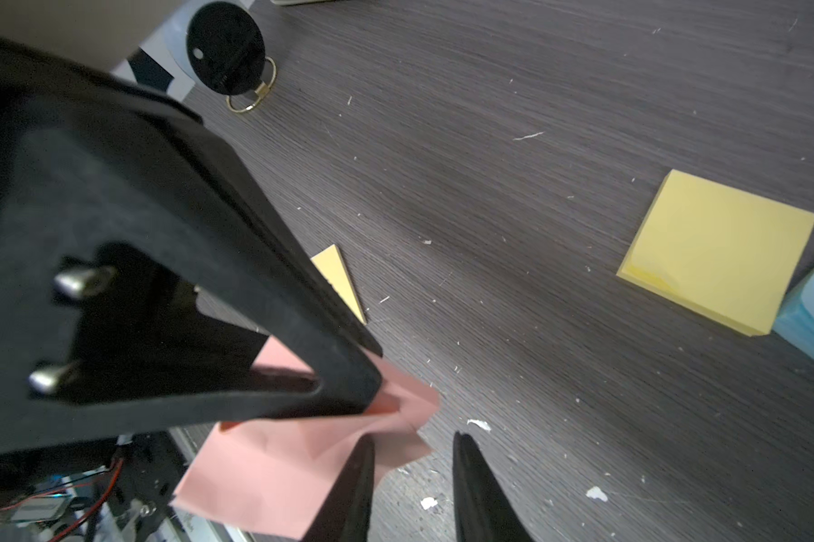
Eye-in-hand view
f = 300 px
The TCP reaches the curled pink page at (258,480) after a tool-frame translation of 48 millimetres to the left, 4 millimetres down and 7 millimetres back.
